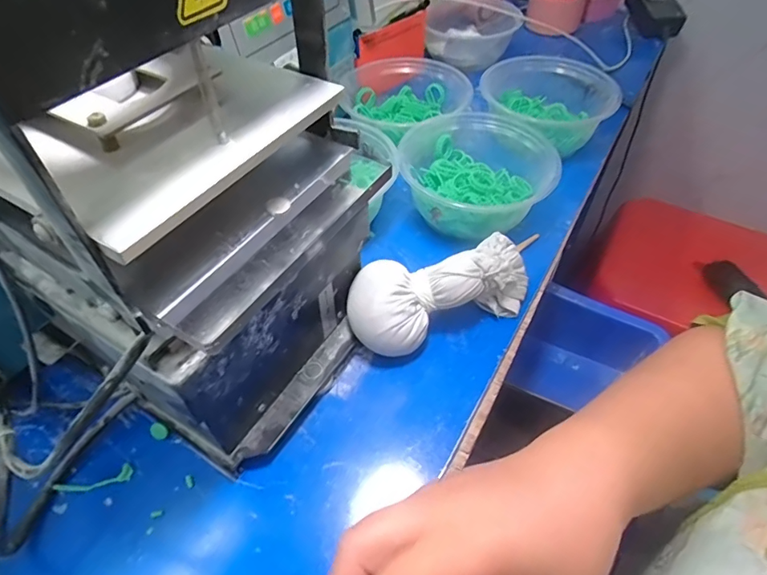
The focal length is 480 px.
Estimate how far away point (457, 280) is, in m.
0.323
